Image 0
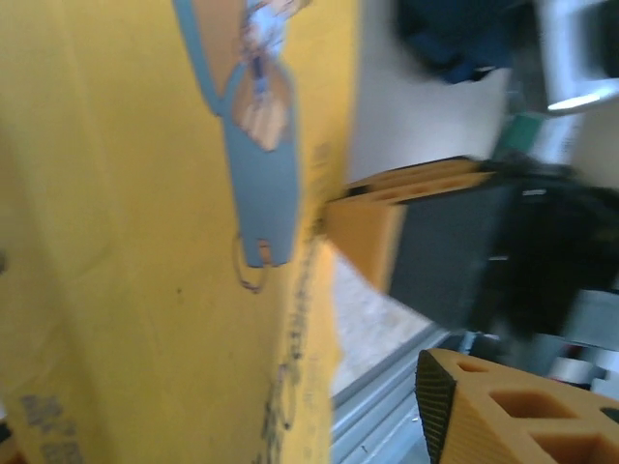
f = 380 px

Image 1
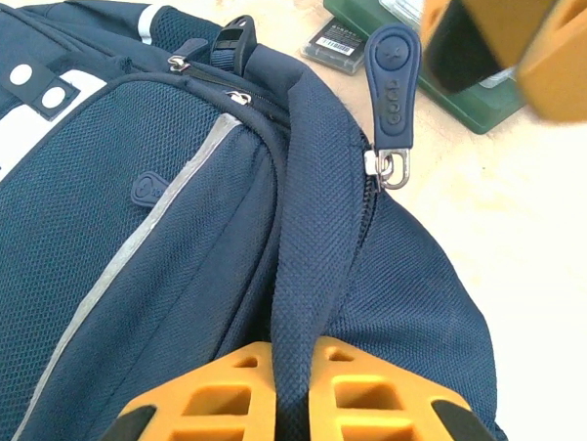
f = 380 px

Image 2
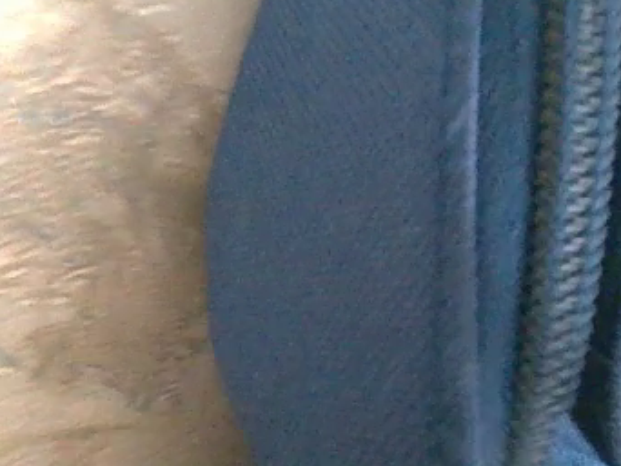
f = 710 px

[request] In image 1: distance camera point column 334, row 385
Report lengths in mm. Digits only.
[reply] 70
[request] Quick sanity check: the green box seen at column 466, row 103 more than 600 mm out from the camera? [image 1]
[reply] No
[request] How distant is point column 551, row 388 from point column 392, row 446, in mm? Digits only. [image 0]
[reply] 369
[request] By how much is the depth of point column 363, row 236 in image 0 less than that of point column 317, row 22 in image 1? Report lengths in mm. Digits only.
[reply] 228
